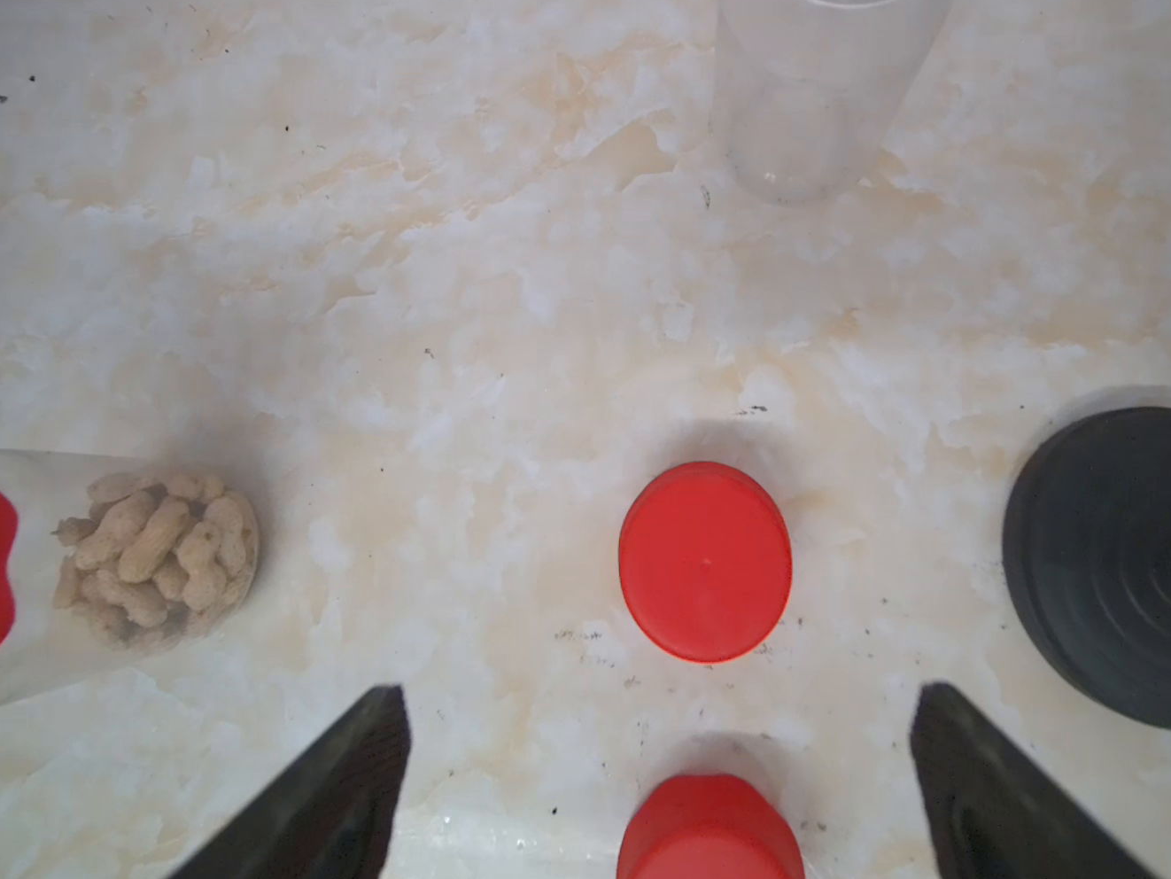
To fit around the red lid seen at (705, 543), the fingers should spread 64 mm.
The red lid seen at (705, 543) appears at a camera distance of 225 mm.
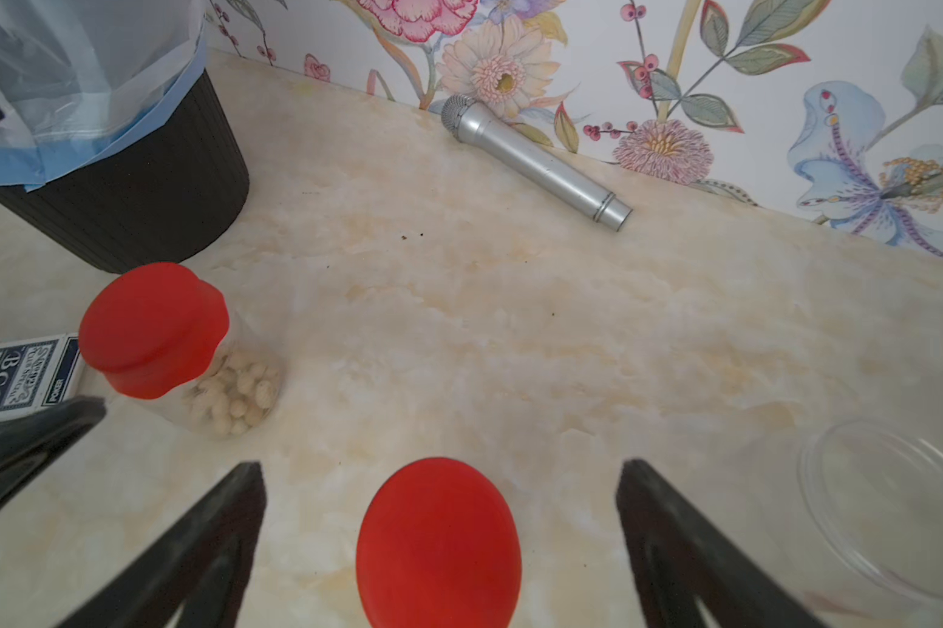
The silver microphone appears at a camera distance of 453 mm.
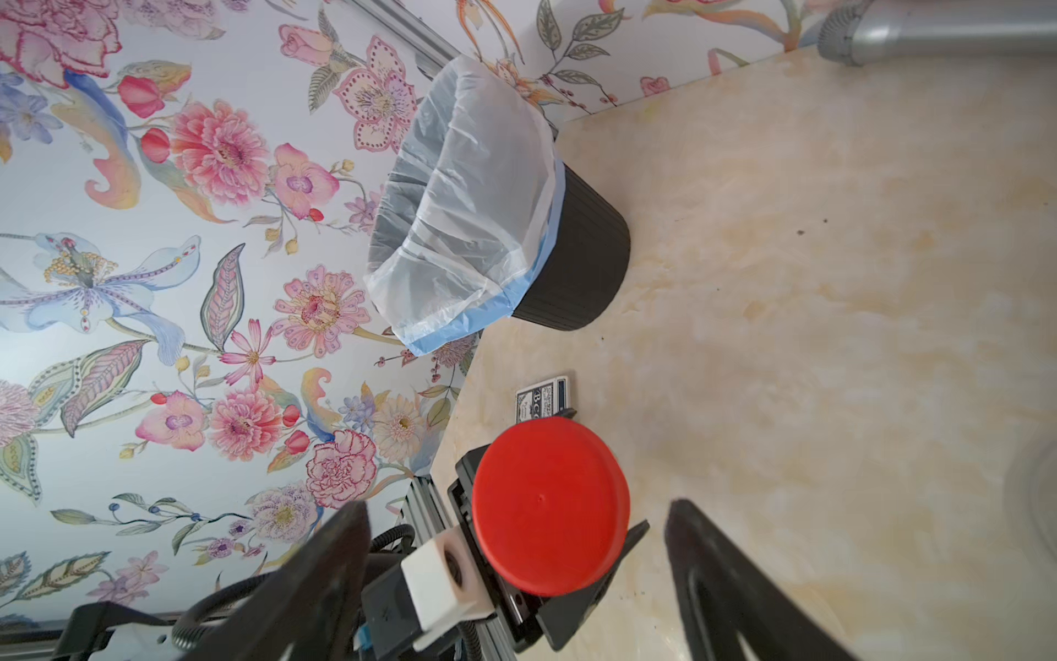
The red lid appears at a camera distance of 157 mm.
